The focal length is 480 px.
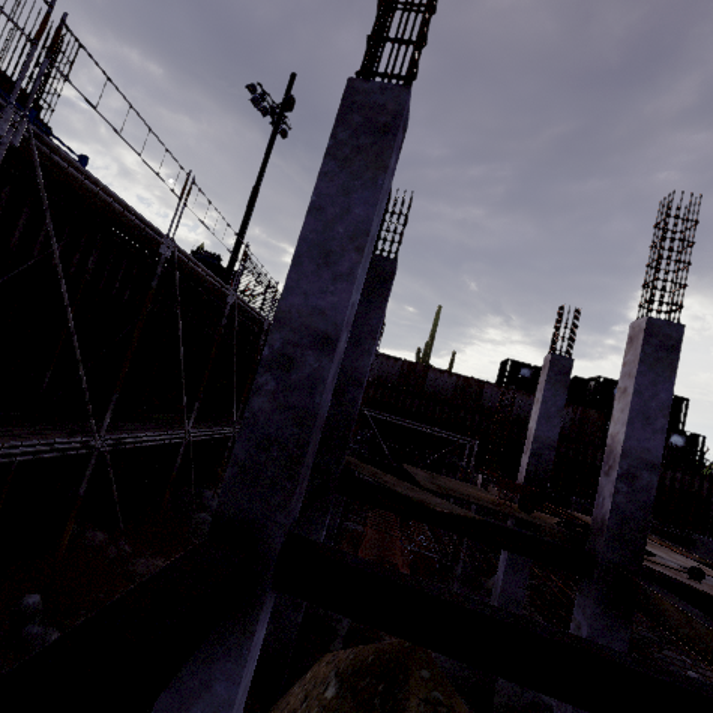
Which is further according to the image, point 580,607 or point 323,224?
point 580,607

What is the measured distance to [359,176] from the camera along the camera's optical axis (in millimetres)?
4239

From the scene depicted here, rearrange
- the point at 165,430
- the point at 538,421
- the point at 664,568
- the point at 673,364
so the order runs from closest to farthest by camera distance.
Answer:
the point at 673,364 < the point at 664,568 < the point at 165,430 < the point at 538,421

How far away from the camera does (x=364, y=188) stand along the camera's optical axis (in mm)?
4224

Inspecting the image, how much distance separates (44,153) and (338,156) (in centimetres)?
447

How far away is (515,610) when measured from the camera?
13152mm

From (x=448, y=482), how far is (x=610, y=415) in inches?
1167

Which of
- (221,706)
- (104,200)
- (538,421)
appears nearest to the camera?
(221,706)

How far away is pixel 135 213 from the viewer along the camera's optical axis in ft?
24.8

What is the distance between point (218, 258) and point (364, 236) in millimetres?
25688

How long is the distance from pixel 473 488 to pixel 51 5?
1340cm

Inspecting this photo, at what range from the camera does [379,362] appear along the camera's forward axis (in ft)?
119

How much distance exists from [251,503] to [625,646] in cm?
741

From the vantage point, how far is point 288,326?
411cm

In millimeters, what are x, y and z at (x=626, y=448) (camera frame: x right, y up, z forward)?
(4456, -1486, 8660)

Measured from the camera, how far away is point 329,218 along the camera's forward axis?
13.8ft

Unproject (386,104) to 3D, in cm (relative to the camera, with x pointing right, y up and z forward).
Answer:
(27, 233, 431)

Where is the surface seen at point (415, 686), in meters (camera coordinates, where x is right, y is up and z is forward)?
(0.59, -3.50, 5.50)

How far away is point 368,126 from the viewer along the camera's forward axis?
4.29m

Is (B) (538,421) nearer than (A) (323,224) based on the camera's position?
No

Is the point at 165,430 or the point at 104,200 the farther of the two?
the point at 165,430

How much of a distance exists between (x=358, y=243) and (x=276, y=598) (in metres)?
7.02

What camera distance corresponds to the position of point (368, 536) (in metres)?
15.5
